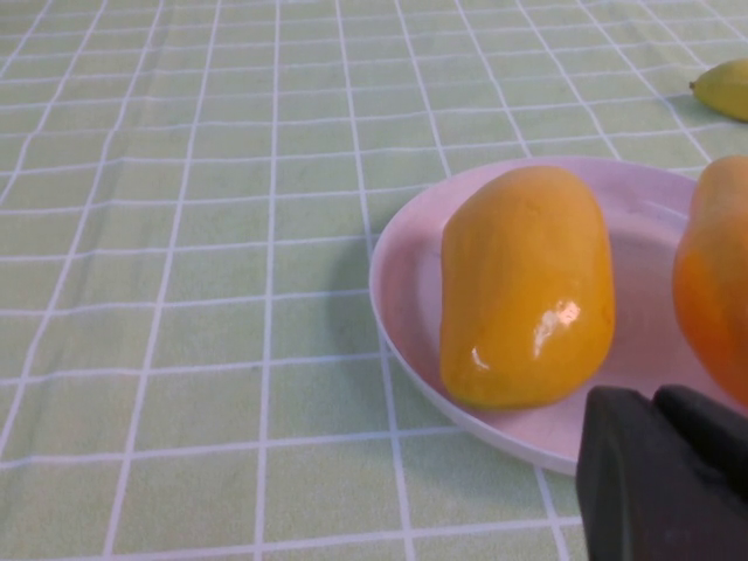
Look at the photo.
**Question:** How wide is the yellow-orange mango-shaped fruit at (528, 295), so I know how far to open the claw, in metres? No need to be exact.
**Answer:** Approximately 0.06 metres

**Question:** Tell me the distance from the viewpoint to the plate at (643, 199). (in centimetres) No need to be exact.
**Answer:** Approximately 35 centimetres

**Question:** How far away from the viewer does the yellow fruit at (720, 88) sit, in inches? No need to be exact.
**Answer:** Approximately 16 inches

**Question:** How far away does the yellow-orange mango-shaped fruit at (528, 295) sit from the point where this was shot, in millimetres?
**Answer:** Approximately 231 millimetres

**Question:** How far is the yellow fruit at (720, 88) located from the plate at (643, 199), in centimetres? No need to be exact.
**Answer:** Approximately 12 centimetres

